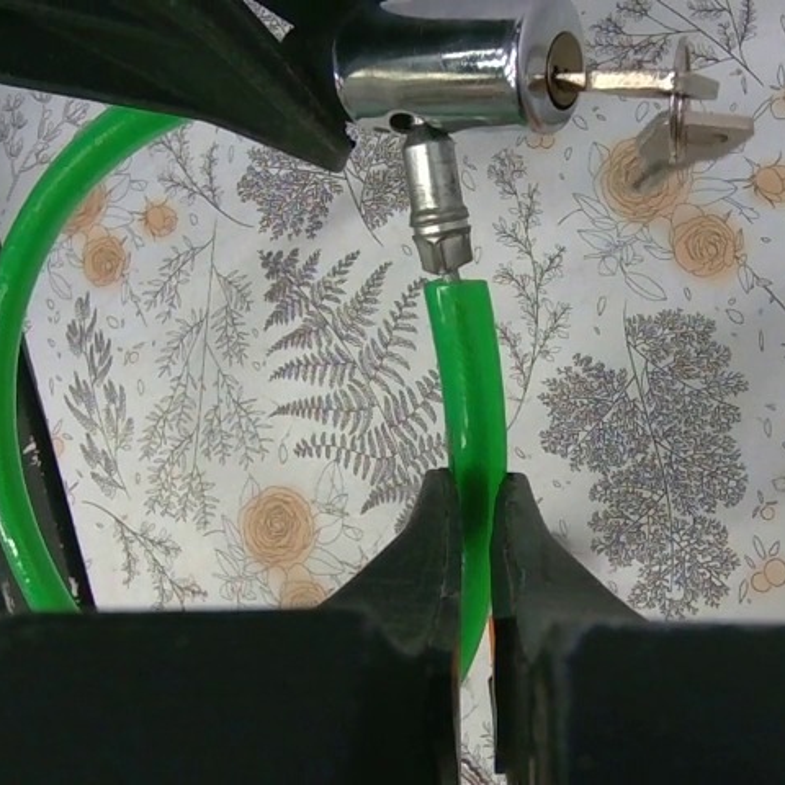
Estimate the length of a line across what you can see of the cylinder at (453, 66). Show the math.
Real size ≈ 4.3 cm
Edge pixels: (334, 66), (583, 66)
Size in the image = 583 - 334 = 249 px
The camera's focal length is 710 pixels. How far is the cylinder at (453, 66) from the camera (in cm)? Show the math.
Distance from the camera = focal length × real size / size in the image = 710 × 4.3 / 249 = 12.3 cm
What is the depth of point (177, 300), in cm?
36.6
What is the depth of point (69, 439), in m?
0.377
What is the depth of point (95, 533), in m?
0.369
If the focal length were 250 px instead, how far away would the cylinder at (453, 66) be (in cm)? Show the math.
Distance from the camera = focal length × real size / size in the image = 250 × 4.3 / 249 = 4.3 cm
